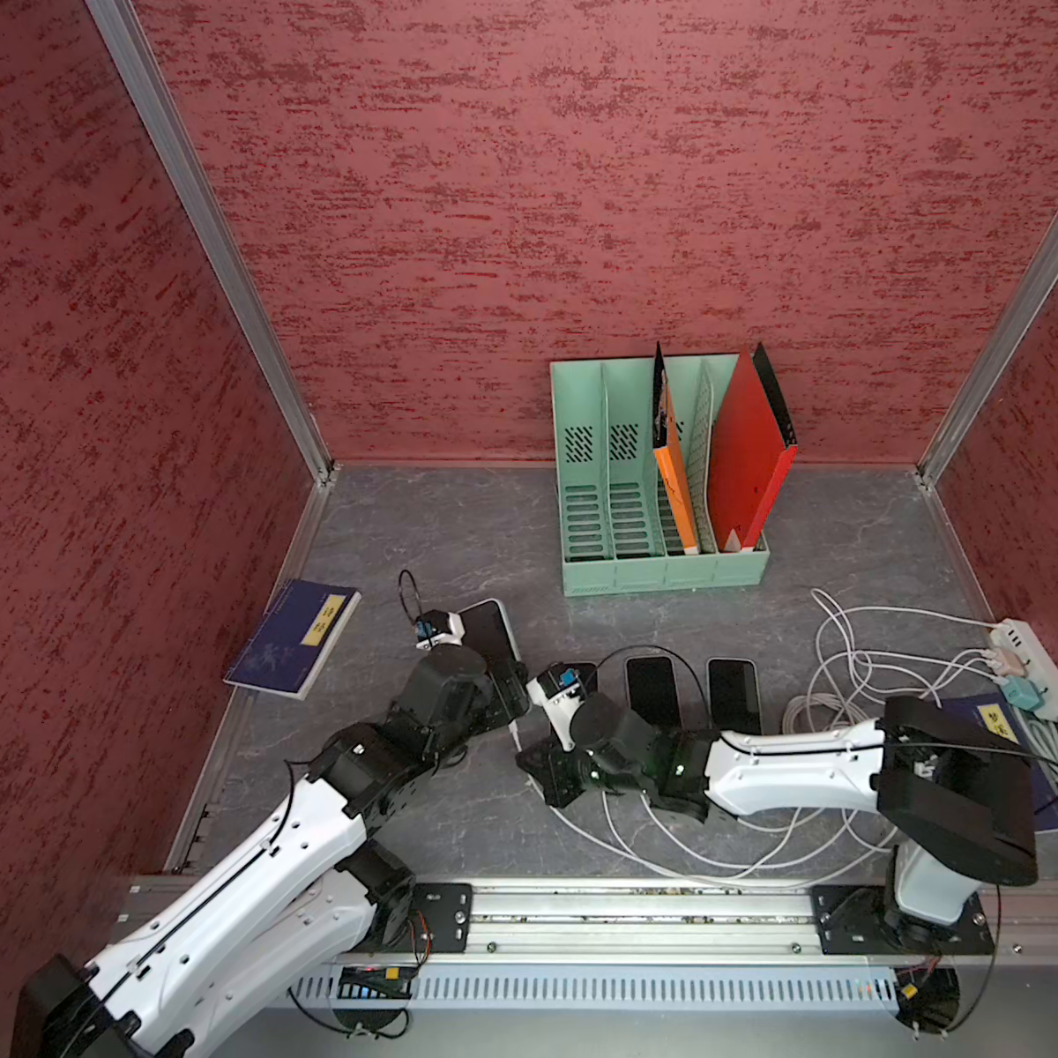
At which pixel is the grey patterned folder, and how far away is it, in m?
(704, 398), 1.049 m
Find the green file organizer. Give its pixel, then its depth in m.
(620, 534), 1.128 m
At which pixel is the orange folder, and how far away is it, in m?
(666, 445), 0.829 m
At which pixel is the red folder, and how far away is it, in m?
(748, 486), 0.925 m
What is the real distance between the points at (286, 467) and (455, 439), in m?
0.304
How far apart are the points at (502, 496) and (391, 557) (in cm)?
22.9
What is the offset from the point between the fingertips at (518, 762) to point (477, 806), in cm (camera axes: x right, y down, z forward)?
-6.0, 7.5, 4.7
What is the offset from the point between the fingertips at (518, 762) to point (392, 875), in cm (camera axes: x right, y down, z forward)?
-11.5, 6.9, -13.0
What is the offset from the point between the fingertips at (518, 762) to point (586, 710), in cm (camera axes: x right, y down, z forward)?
8.7, -10.5, -13.9
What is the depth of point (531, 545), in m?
1.116
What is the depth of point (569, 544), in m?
1.107
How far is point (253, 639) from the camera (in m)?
0.981
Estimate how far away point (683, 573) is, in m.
1.014
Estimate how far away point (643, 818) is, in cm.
83.2
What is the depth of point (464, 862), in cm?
79.6
